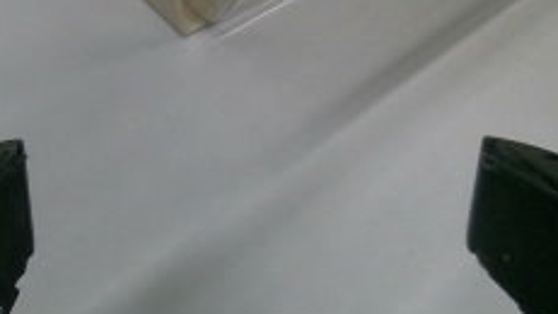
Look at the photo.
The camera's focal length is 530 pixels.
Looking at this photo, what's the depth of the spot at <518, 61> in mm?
It's roughly 212 millimetres from the lens.

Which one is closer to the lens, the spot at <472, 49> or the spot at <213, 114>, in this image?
The nearer one is the spot at <213, 114>.

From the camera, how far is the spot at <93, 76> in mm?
178 millimetres from the camera.

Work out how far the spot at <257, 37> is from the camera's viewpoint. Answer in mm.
I'd say 200 millimetres.

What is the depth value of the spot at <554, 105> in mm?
Maybe 202 millimetres.

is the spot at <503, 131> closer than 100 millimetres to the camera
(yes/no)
No

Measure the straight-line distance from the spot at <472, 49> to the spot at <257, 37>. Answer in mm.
roughly 82 millimetres

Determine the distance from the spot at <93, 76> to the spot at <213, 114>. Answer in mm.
Best guess: 46 millimetres.

